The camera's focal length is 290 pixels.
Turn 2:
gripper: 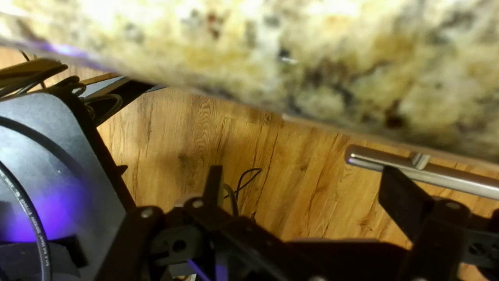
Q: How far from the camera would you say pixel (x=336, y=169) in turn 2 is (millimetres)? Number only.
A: 992
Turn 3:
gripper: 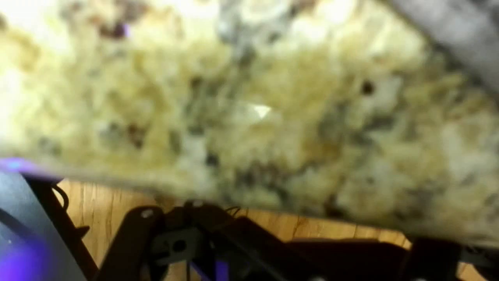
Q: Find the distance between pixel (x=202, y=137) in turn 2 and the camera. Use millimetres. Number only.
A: 960
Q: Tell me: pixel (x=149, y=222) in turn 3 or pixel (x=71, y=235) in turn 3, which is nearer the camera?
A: pixel (x=149, y=222) in turn 3
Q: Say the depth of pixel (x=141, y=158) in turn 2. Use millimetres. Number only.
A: 1005
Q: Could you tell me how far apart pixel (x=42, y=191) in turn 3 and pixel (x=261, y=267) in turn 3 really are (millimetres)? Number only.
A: 167
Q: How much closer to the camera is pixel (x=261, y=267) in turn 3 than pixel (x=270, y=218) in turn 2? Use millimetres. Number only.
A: 1016
